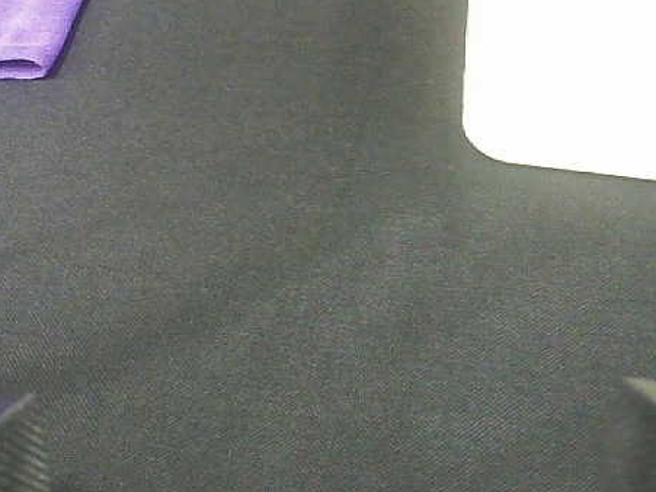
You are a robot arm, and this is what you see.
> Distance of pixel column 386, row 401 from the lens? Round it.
Estimated at 35 cm.
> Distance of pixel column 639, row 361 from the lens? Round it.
Estimated at 35 cm.
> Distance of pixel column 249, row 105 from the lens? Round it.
Estimated at 45 cm.
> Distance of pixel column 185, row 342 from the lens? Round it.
Estimated at 36 cm.
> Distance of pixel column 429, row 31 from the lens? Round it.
Estimated at 49 cm.
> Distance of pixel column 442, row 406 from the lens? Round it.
Estimated at 34 cm.
